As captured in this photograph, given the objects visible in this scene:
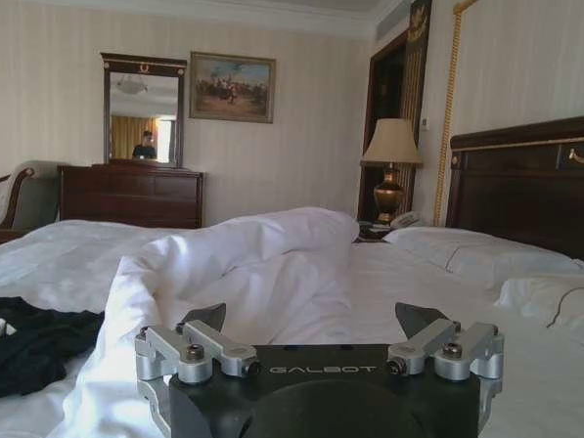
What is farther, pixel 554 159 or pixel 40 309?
pixel 554 159

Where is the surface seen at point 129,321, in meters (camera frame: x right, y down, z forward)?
(-0.114, 0.072, 0.268)

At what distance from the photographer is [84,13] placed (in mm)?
3411

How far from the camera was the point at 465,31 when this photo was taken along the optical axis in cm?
227.4

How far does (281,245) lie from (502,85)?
1.820 meters

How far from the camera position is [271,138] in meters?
3.806

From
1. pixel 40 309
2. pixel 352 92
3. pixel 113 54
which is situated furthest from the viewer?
pixel 352 92

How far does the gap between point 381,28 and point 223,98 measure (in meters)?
1.613

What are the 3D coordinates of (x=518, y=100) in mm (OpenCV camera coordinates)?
(1069, -560, 1816)

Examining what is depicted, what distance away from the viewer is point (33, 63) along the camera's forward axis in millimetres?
3394

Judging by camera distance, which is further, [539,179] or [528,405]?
[539,179]

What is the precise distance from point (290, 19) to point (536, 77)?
260.9 centimetres

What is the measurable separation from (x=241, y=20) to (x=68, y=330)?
3.650m

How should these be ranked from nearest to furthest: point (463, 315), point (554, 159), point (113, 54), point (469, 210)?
point (463, 315)
point (554, 159)
point (469, 210)
point (113, 54)

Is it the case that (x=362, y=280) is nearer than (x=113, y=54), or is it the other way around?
(x=362, y=280)

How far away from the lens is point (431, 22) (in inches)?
105.18

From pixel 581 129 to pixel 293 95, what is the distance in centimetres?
274.5

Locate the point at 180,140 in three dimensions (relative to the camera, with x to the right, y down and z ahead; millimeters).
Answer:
(-1050, -741, 3632)

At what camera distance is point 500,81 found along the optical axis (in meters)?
1.954

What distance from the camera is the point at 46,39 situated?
338.7 cm

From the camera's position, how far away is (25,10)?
333.6 cm

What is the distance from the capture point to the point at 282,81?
3.757 metres

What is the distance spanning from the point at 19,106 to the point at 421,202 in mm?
3533
